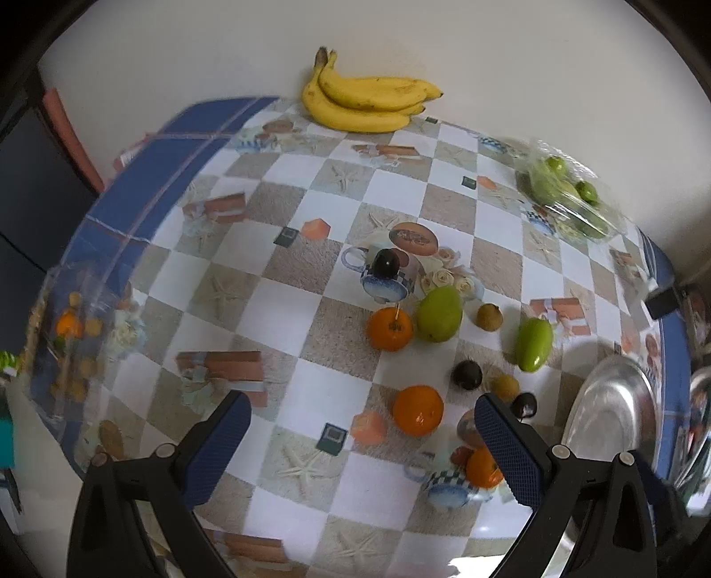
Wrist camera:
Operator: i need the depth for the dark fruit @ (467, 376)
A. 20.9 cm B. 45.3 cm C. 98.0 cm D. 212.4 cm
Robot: A
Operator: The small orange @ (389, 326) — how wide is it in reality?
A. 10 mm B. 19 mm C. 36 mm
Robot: C
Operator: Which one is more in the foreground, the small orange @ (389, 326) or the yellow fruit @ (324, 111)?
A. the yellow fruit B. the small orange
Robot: B
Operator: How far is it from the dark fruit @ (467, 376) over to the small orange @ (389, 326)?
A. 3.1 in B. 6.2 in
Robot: A
